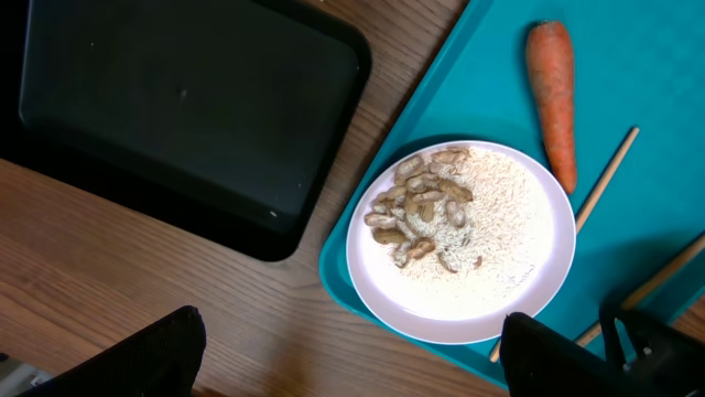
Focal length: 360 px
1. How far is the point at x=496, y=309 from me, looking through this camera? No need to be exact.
Approximately 32 cm.
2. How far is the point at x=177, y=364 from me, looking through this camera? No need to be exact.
Approximately 8 cm.
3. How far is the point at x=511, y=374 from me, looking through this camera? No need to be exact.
Approximately 9 cm.
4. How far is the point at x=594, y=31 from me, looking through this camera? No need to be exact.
Approximately 25 cm.
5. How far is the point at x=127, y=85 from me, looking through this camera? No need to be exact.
Approximately 28 cm.
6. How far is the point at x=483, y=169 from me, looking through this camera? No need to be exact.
Approximately 28 cm.
